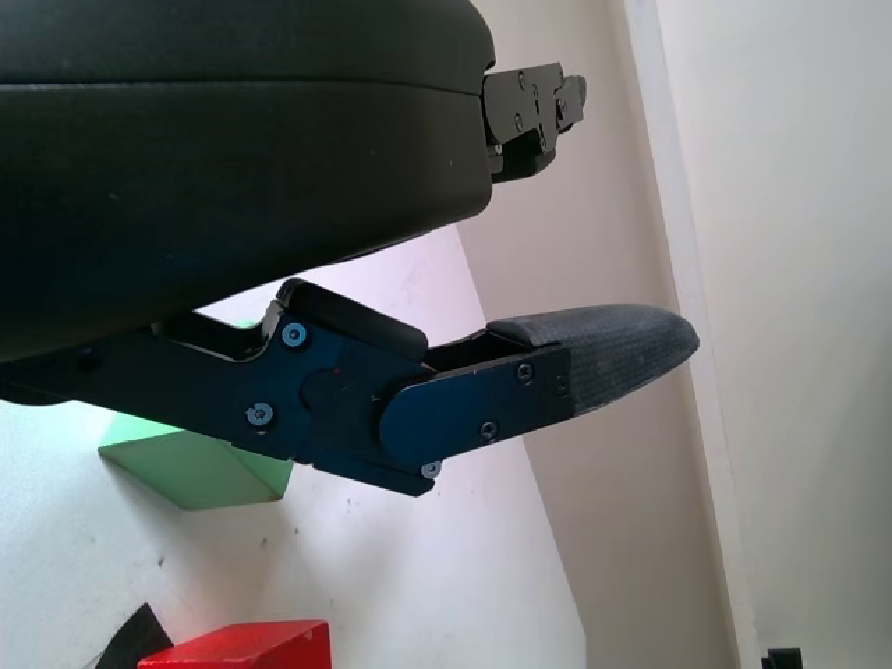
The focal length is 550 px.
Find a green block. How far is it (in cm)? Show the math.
Position in the image: (197, 470)
Edges: (101, 446), (281, 497)
Span in the image = sqrt((281 - 101)^2 + (497 - 446)^2) = 187 px
True span ≈ 5.8 cm
Depth = focal length * true span / span in the image = 550 * 5.8 / 187 = 17.1 cm
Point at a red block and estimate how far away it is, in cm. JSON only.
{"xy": [298, 644], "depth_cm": 17.7}
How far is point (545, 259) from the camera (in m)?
0.598
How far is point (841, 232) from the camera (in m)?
0.550
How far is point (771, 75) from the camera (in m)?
0.507
